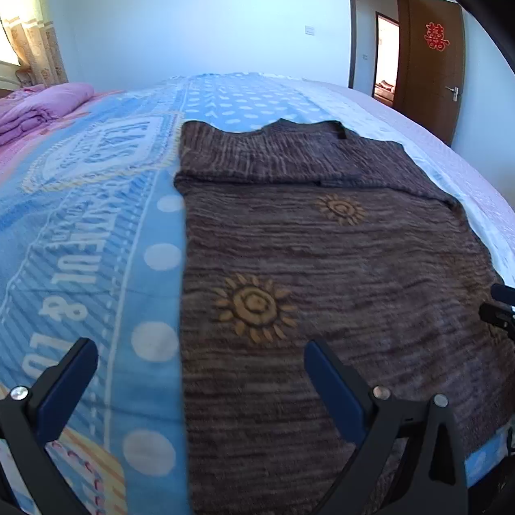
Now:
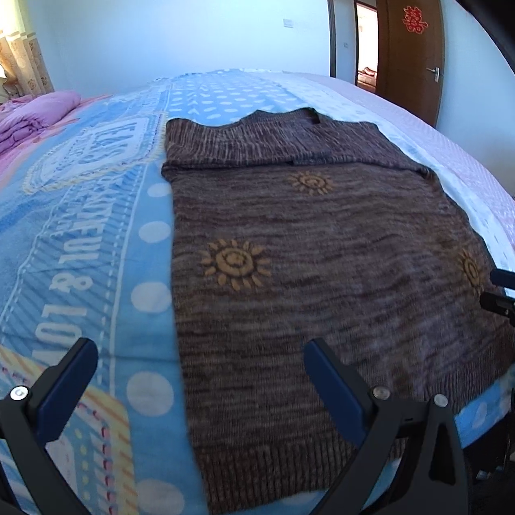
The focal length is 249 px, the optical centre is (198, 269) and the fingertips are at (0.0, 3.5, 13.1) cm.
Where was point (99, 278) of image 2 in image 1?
[96, 308]
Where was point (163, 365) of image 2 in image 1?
[165, 425]
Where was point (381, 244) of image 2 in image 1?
[412, 290]
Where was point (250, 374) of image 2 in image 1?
[263, 441]
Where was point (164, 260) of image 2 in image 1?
[172, 295]
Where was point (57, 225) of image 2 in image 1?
[53, 234]
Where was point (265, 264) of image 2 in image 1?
[290, 311]
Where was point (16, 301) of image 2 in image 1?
[3, 323]
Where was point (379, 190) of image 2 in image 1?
[411, 223]
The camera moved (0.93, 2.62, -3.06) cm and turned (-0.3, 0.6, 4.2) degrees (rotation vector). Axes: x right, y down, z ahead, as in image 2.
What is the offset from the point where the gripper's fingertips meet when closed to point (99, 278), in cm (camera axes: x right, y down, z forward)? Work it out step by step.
In image 1: (96, 308)
Lens distortion: too large to triangulate
Depth by eye: about 20.0 cm
Right of the camera: about -8.4 cm
Down from the camera: about 0.7 cm
From the fingertips = (right, down, depth) - fingertips = (-8.4, 0.7, 20.0) - (0.0, 3.5, 13.1) = (-8.4, -2.8, 6.9) cm
Between the fingers? no
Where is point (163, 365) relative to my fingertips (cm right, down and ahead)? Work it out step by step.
In image 1: (165, 425)
Lens distortion: too large to triangulate
Depth by eye: about 15.0 cm
Right of the camera: about -2.3 cm
Down from the camera: about 6.2 cm
From the fingertips = (right, down, depth) - fingertips = (-2.3, 6.2, 15.0) - (0.0, 3.5, 13.1) = (-2.3, 2.7, 1.9) cm
Between the fingers? no
